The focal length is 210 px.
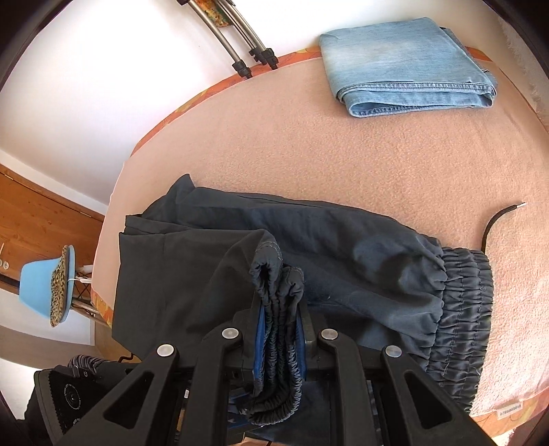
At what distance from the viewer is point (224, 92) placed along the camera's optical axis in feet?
1.259

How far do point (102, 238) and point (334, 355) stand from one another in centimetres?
77.1

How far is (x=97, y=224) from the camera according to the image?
134.0cm

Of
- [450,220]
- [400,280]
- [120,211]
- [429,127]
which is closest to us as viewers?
[400,280]

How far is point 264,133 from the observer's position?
0.272 metres

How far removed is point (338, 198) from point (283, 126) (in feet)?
0.458

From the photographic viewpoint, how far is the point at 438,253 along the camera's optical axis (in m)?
0.108

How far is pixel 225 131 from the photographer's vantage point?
31.8 centimetres

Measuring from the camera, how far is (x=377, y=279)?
0.126 meters

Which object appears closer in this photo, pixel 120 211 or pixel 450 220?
pixel 450 220

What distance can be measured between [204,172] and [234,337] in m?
0.290

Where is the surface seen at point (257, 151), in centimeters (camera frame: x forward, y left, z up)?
(26.4, 2.6, 11.4)

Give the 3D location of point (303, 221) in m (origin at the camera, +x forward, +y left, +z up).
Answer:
(0.164, -0.021, 0.013)

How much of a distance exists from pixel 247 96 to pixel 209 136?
106 mm

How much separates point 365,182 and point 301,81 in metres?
0.231

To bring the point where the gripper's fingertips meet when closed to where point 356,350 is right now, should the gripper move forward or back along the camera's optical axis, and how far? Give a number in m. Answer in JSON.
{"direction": "back", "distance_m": 0.064}

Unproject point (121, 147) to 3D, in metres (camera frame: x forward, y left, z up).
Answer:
(0.696, 0.702, 0.408)

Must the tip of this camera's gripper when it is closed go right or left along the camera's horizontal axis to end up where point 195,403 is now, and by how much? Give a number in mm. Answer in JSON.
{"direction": "left", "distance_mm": 24}

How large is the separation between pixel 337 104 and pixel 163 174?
0.353m

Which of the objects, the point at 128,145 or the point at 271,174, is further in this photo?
the point at 128,145

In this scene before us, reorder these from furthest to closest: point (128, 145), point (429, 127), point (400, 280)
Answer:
1. point (128, 145)
2. point (429, 127)
3. point (400, 280)

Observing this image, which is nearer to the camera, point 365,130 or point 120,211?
point 365,130

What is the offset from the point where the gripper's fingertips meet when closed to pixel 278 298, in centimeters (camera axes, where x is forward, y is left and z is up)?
(-2.7, 0.1, 0.6)

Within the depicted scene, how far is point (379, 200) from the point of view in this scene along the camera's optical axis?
0.582 ft

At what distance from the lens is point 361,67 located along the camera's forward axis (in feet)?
0.664

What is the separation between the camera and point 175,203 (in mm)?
269

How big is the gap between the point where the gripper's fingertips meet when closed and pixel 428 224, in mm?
142
